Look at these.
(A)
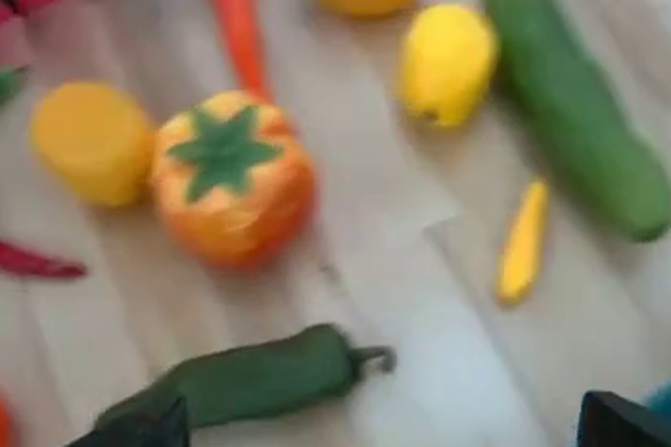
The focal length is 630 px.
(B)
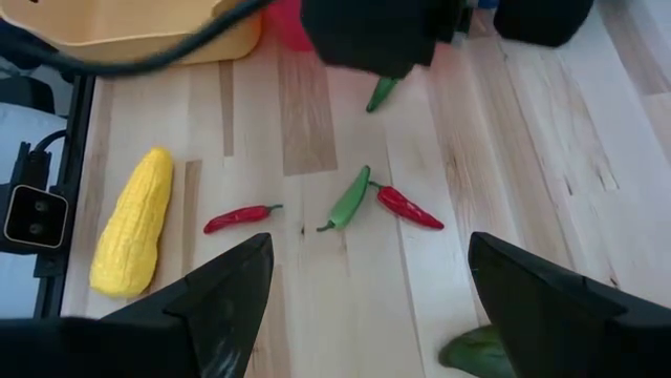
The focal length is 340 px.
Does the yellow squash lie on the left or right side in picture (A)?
Right.
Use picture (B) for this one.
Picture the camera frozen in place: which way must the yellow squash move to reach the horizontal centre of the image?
Right.
